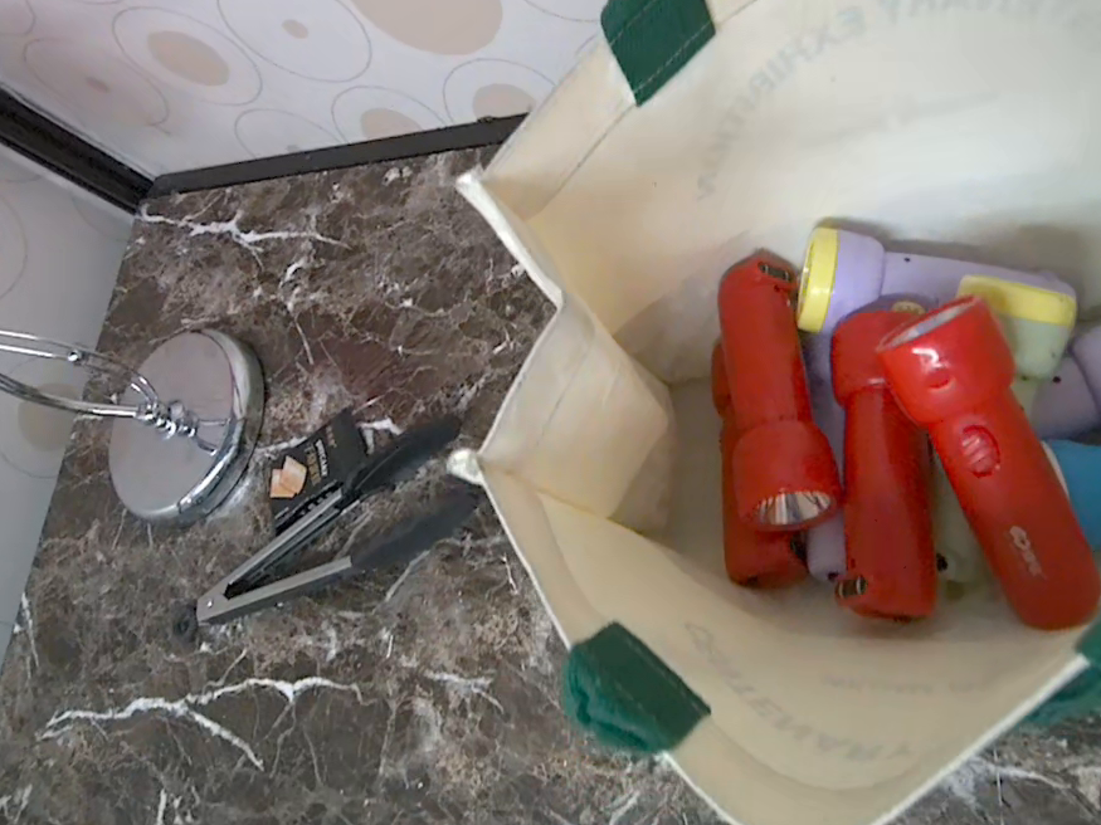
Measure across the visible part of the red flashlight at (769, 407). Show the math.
Actual span ~ 12.5 cm
Edge pixels: (739, 262), (794, 528)
Span in the image = sqrt((794 - 739)**2 + (528 - 262)**2) = 272 px
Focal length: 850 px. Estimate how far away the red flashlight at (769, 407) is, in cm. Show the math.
Distance from the camera = focal length * actual span / span in the image = 850 * 12.5 / 272 = 39.1 cm
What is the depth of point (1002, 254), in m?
0.397
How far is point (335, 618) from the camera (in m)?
0.554
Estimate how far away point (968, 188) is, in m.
0.376
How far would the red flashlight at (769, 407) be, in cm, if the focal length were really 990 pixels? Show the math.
Distance from the camera = focal length * actual span / span in the image = 990 * 12.5 / 272 = 45.5 cm
